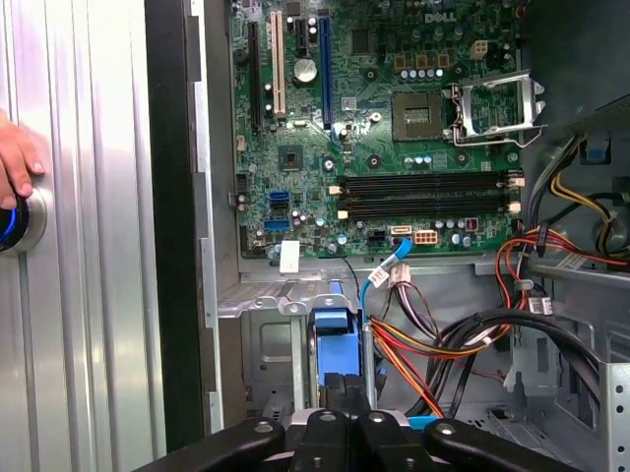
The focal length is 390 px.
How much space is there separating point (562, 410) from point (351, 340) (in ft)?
0.654

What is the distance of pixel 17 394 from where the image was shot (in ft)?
1.209

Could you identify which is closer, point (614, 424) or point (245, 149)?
point (614, 424)

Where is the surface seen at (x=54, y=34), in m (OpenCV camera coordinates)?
(-0.241, -0.191, 0.356)

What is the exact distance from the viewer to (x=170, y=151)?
183 mm

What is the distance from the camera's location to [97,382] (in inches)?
14.41

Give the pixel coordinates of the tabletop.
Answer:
(88, 245)

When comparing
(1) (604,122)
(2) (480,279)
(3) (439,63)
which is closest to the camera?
(1) (604,122)

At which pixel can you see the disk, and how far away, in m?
[332,329], 0.201 m

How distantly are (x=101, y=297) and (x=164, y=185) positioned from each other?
0.775ft

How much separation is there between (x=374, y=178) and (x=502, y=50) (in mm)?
155

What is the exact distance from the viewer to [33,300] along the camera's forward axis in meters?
0.366

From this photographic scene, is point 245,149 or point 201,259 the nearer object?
point 201,259

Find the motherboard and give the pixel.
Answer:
[395,127]

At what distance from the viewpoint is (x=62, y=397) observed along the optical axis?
36.7 cm

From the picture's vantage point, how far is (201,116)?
0.188m

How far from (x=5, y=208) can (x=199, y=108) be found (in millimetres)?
260

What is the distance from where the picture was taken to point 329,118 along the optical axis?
1.091 ft

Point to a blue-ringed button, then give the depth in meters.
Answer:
(11, 224), 0.339 meters

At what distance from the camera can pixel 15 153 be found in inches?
13.18

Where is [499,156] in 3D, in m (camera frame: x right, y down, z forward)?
(0.158, -0.072, 0.331)
